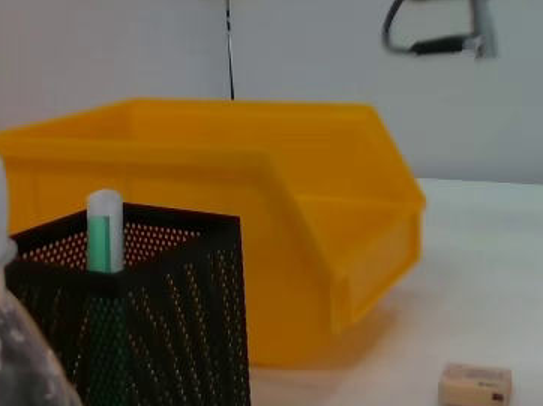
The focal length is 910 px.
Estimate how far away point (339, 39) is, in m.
0.89
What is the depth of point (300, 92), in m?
0.92
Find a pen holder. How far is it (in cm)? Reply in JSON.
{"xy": [149, 343], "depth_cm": 32.2}
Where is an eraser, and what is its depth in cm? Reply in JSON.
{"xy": [476, 388], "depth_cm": 42.6}
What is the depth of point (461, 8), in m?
0.85
